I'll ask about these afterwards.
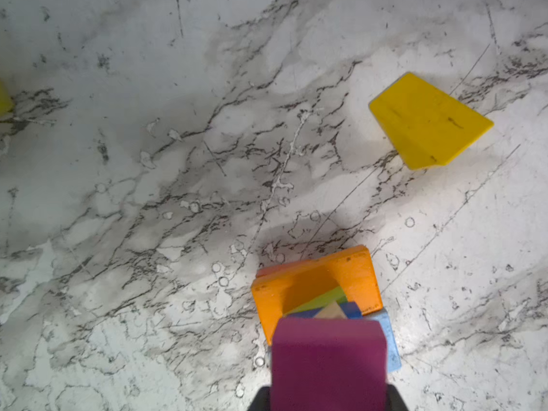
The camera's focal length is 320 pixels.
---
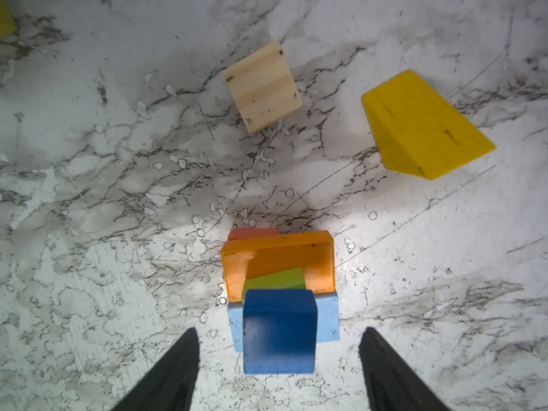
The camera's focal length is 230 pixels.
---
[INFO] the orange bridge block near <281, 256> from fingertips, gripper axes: 0.1 in to the right, 0.6 in up and 1.3 in forward
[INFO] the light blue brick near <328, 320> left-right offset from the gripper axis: 1.1 in to the right
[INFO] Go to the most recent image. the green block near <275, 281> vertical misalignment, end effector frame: 0.4 in up
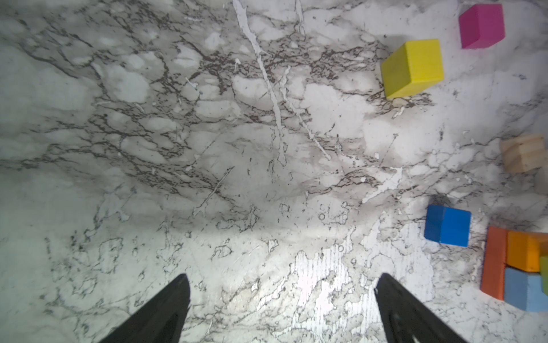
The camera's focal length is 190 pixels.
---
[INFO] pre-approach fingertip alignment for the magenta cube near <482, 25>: 7.2 in to the right and 4.9 in up
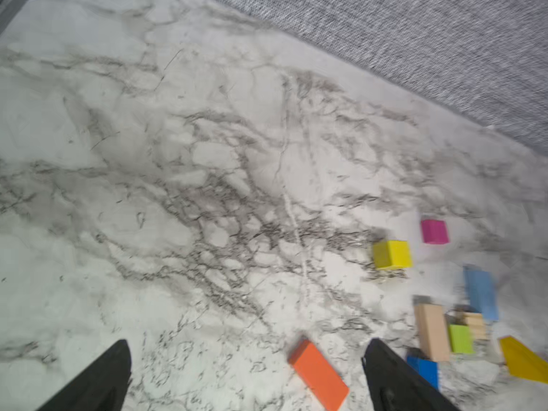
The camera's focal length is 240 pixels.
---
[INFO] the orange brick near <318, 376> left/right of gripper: right
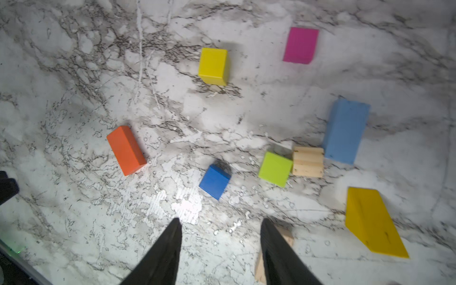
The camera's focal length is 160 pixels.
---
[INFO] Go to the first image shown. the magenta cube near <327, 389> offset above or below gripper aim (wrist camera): 0.6 in up
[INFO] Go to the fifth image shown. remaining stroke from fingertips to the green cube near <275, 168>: 3.2 in
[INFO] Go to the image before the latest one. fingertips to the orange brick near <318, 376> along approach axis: 3.4 in
